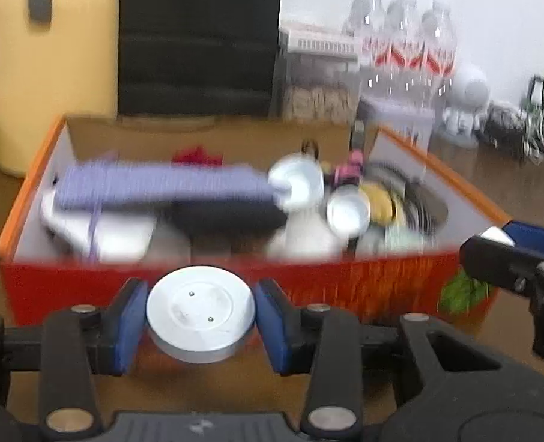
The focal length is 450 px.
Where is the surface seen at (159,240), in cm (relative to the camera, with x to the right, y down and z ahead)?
(-6.7, 1.2, 26.1)

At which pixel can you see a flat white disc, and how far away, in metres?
(201, 314), 0.138 metres

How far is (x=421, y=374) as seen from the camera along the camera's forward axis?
3.03 inches

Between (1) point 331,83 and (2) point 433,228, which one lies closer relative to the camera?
(2) point 433,228

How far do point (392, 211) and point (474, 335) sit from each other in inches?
4.44

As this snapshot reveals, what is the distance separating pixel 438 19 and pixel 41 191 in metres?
0.64

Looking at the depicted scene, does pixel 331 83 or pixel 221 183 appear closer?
pixel 221 183

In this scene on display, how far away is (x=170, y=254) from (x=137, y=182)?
0.162 feet

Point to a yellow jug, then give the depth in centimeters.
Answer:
(56, 18), 33.1 centimeters

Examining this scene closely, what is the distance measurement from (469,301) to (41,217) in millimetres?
293

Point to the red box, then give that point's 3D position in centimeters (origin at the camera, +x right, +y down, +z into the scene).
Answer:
[326,289], at (3.0, 3.7, 24.3)

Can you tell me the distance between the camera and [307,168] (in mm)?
311

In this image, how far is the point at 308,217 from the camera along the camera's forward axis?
1.012 ft

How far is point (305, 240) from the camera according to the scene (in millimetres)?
300

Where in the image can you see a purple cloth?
(158,187)

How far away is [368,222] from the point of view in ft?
0.99

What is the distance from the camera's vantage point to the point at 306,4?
0.62m

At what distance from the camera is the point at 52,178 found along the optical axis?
29.7cm

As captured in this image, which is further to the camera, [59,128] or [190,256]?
[59,128]

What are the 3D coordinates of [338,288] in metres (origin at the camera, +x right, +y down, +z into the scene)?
(0.037, 0.037, 0.246)

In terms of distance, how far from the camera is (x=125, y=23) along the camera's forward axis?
48.5 cm
